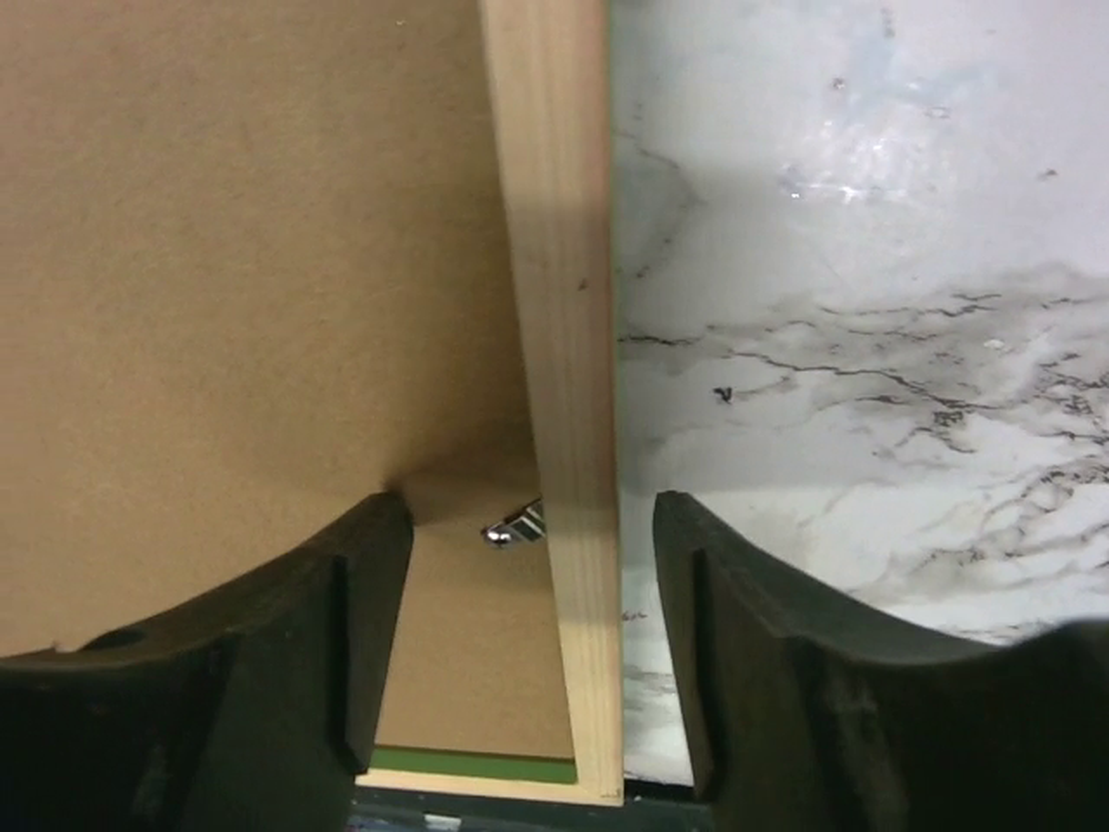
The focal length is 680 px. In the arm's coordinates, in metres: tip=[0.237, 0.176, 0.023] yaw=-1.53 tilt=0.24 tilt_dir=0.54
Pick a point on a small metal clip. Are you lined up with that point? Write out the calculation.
Small metal clip: at (525, 527)
Going straight down, the gripper lands at: (533, 500)
Offset right in the image ≈ -0.002 m
Offset up in the image ≈ -0.009 m
Image right, in the arm's axes = (cos(yaw), sin(yaw)) = (cos(-1.53), sin(-1.53)) = (0.041, -0.999)
Image up, in the arm's axes = (-sin(yaw), cos(yaw)) = (0.999, 0.041)
Move = offset right × image right + offset up × image up = -0.002 × (0.041, -0.999) + (-0.009) × (0.999, 0.041) = (-0.009, 0.002) m
Target = tip + move = (0.237, 0.176) + (-0.009, 0.002) = (0.228, 0.178) m
Length of the move = √((-0.009)² + 0.002²) = 0.009 m
Lined up (within 0.02 m)? 0.009 < 0.02, so yes
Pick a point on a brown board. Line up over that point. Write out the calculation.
Brown board: at (260, 312)
Going straight down, the gripper lands at: (533, 500)
Offset right in the image ≈ -0.049 m
Offset up in the image ≈ 0.046 m
Image right, in the arm's axes = (cos(yaw), sin(yaw)) = (cos(-1.53), sin(-1.53)) = (0.041, -0.999)
Image up, in the arm's axes = (-sin(yaw), cos(yaw)) = (0.999, 0.041)
Move = offset right × image right + offset up × image up = -0.049 × (0.041, -0.999) + 0.046 × (0.999, 0.041) = (0.044, 0.051) m
Target = tip + move = (0.237, 0.176) + (0.044, 0.051) = (0.281, 0.227) m
Length of the move = √(0.044² + 0.051²) = 0.067 m
Already lined up (within 0.02 m)? 0.067 ≥ 0.02, so no
